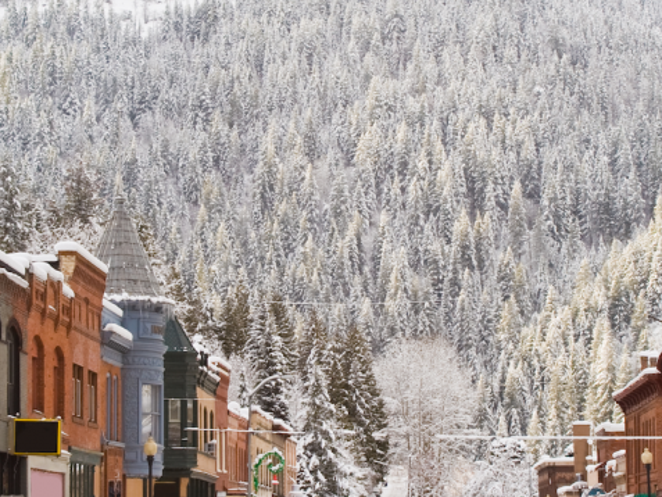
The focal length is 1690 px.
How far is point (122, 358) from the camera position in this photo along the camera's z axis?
6265cm

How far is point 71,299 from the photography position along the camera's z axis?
51.7 metres

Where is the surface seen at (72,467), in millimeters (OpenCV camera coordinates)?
(-7995, 6767, 52411)

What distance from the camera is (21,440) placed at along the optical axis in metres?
43.5

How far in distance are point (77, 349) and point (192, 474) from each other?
20392 millimetres

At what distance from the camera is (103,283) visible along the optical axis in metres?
56.4

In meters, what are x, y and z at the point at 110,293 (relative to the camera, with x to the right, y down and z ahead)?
(-8.87, 1.81, 67.88)

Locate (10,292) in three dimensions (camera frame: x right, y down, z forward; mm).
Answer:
(-8495, 1158, 44747)

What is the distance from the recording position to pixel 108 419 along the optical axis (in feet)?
196

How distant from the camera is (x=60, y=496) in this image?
164ft

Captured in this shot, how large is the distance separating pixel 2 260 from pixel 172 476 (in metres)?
29.0

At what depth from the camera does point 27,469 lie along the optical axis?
150 ft

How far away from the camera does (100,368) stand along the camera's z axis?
57493 millimetres

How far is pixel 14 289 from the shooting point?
148 feet

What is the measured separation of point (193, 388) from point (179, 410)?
1190mm
